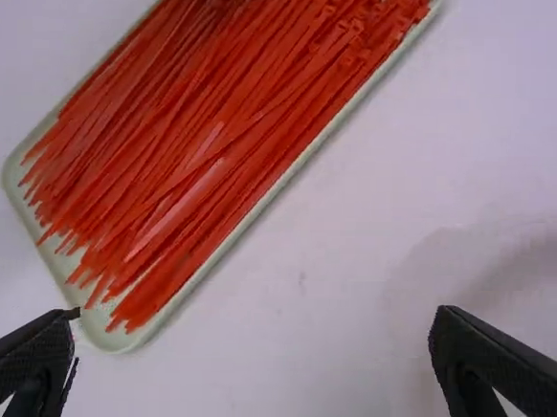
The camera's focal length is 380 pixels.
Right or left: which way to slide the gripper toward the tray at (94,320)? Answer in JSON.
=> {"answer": "left"}
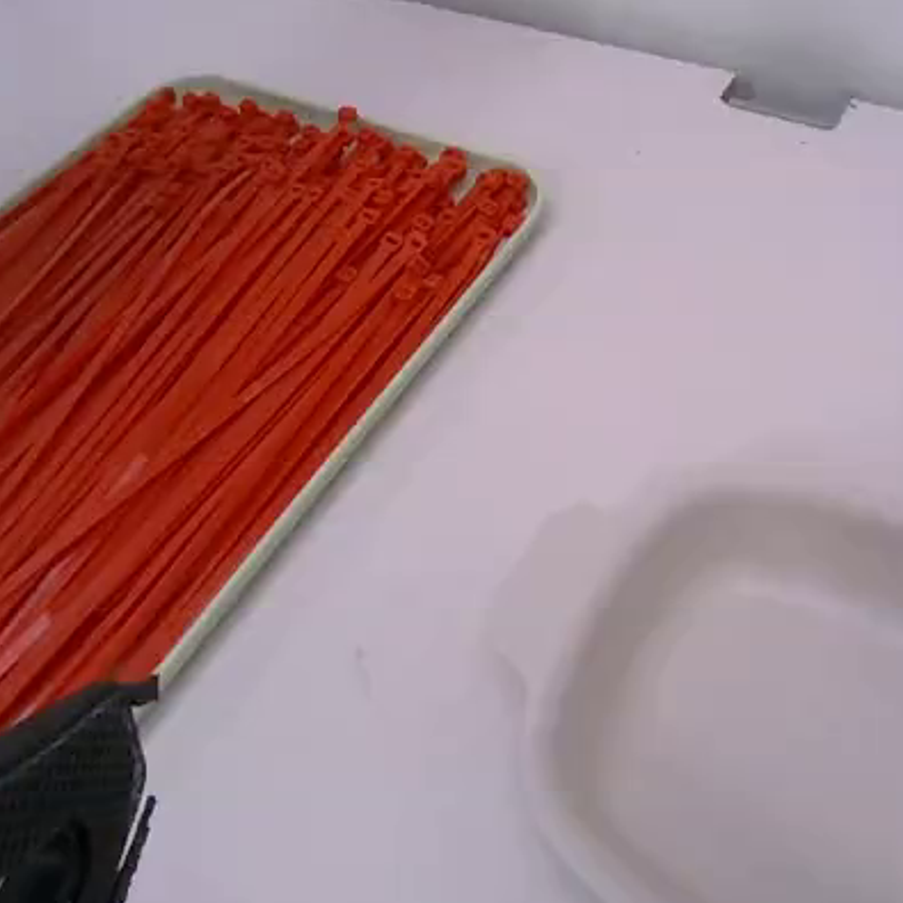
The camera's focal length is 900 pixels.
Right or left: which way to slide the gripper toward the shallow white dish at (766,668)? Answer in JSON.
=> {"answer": "right"}
